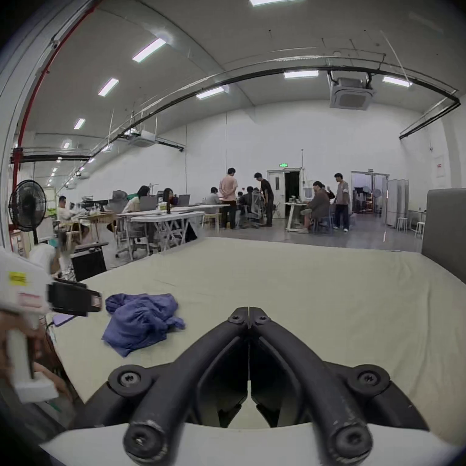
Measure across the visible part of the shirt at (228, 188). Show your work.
Real span ~ 70.8 cm
Edges: (228, 174), (228, 200)
Span in pixels = 200 - 174 = 26 px
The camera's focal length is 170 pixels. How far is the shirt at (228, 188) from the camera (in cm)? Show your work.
Depth = focal length * real span / span in pixels = 170 * 70.8 / 26 = 462.9 cm
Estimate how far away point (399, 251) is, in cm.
101.0
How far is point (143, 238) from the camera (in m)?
2.598
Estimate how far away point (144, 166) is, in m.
9.260
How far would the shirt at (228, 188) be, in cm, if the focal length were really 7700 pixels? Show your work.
Depth = focal length * real span / span in pixels = 7700 * 70.8 / 26 = 20967.7 cm
